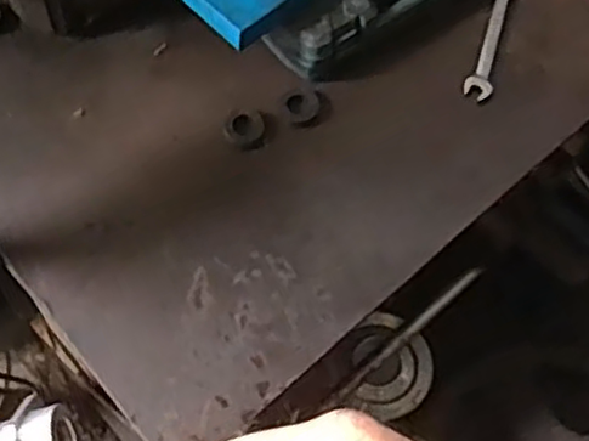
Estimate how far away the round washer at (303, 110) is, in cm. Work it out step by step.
Edge pixels: (284, 108), (323, 108)
Physical span ≈ 3.7 cm
Span in pixels = 323 − 284 = 39 px
Focal length ≈ 770 px
Depth = focal length × physical span ÷ span in pixels = 770 × 3.7 ÷ 39 = 73.1 cm
